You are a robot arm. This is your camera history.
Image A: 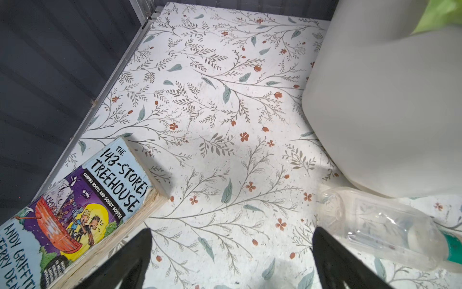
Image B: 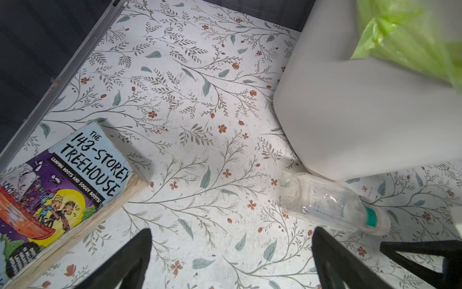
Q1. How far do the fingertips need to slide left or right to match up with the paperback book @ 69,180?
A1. Left by 21.2 cm

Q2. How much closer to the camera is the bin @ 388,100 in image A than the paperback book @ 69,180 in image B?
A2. 7.8 cm

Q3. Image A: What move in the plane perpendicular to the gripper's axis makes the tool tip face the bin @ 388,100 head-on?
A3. Right by 13.4 cm; up by 5.8 cm

